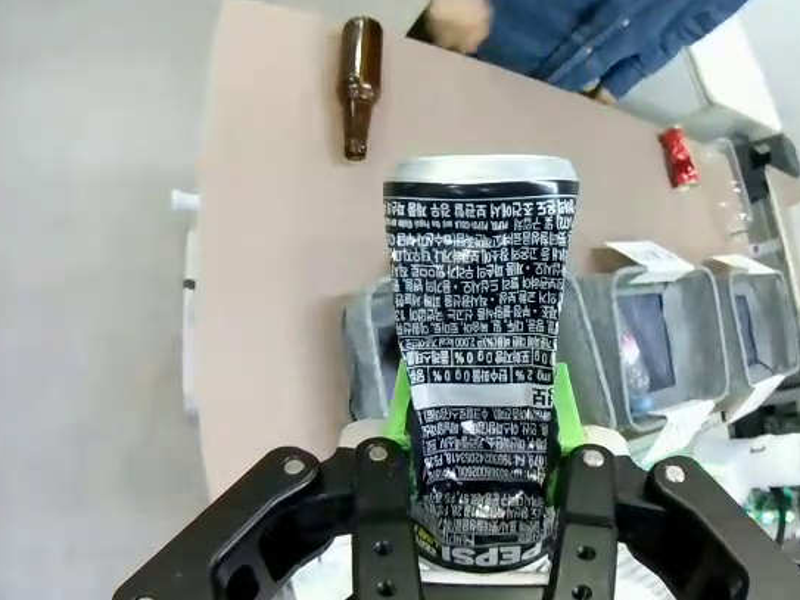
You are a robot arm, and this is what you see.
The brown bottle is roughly 1.9in across.
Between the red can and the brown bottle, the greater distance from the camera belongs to the red can.
